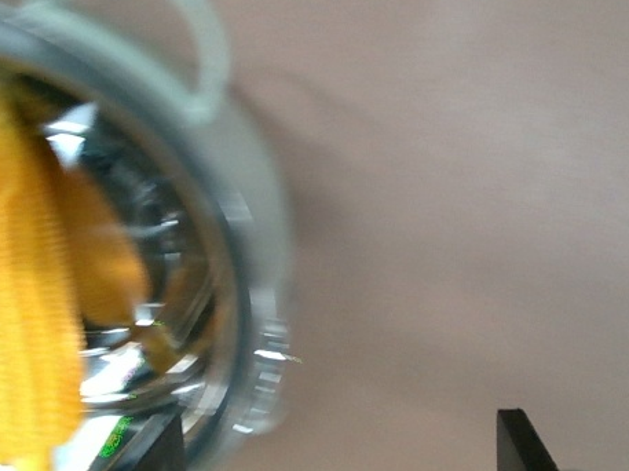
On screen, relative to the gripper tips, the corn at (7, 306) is higher.
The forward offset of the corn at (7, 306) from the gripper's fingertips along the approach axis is 9 cm.
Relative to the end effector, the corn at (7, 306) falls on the left.
